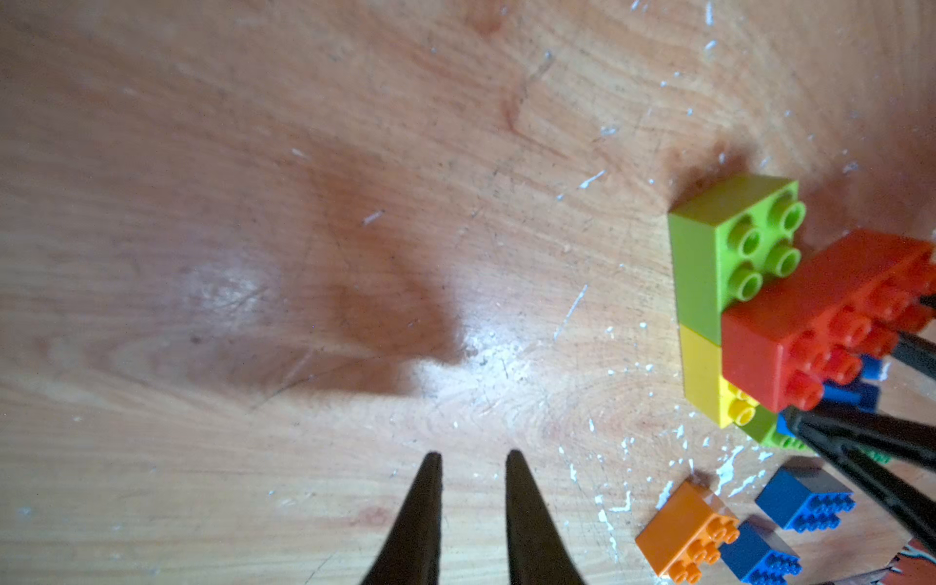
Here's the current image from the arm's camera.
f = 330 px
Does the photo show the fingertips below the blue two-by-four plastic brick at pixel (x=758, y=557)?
No.
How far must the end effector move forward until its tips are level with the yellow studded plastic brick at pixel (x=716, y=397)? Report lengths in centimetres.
4.3 centimetres.
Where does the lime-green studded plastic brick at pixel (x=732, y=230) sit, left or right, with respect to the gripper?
Right.
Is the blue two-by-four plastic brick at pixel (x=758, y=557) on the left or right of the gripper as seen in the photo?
Right.
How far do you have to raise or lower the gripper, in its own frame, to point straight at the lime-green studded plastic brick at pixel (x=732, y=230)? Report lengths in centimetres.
5.5 centimetres up.
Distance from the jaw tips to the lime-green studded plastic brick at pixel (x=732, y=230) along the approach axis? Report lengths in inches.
1.5 inches.
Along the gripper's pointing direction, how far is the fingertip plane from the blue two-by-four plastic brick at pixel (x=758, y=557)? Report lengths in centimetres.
5.9 centimetres.
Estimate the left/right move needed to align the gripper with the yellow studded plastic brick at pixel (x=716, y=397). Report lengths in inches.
4.2 inches to the right.
